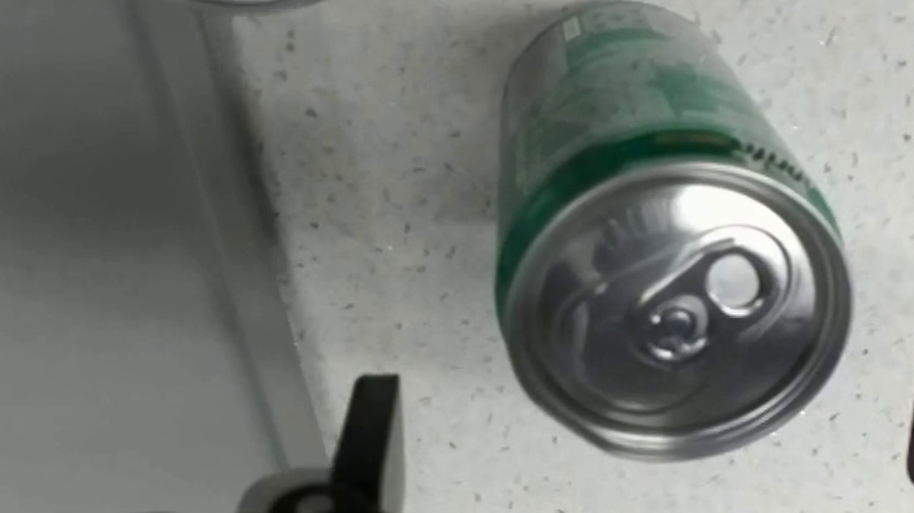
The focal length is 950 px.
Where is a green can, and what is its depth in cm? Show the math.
Pixel: (670, 277)
Endpoints: (498, 225), (841, 238)
Apparent span = √((841 − 498)² + (238 − 225)²) = 343 px
Physical span ≈ 5.2 cm
Distance from the camera = focal length × physical span ÷ apparent span = 950 × 5.2 ÷ 343 = 14.4 cm
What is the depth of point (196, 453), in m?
0.299
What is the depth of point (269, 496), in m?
0.117
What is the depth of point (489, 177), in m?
0.249
